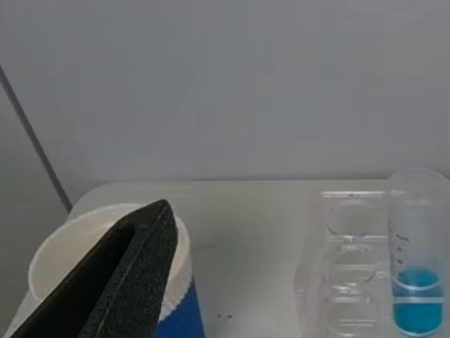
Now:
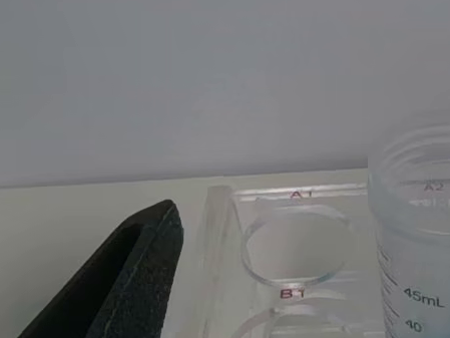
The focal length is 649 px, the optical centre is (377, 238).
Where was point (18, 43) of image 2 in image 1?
[193, 99]
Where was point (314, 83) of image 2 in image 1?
[360, 127]
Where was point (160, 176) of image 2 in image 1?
[262, 176]
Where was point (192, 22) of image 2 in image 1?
[293, 92]
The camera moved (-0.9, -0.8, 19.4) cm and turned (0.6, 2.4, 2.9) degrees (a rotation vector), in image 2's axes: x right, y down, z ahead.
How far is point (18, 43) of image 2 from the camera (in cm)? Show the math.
In image 1: (193, 99)
Lens distortion: small
Corrected for the turn = (193, 99) rotated by (-0.6, -2.4, -2.9) degrees = (157, 115)
Parallax in x = 157 - 18 = 139 px
Pixels from centre = 157 - 377 = -220 px
Depth = (focal length · move right - pixels from centre · move ahead) / parallax = (649 · (-0.9) - (-220) · 19.4) / 139 = (-584.1 - (-4268)) / 139 = 3683.9 / 139 = 26.5 cm
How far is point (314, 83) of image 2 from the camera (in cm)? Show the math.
In image 1: (360, 127)
Lens distortion: small
Corrected for the turn = (360, 127) rotated by (-0.6, -2.4, -2.9) degrees = (327, 135)
Parallax in y = 135 - 83 = 52 px
Pixels from centre = 135 - 238 = -103 px
Depth = (focal length · move down - pixels from centre · move ahead) / parallax = (649 · (-0.8) - (-103) · 19.4) / 52 = (-519.2 - (-1998.2)) / 52 = 1479 / 52 = 28.4 cm
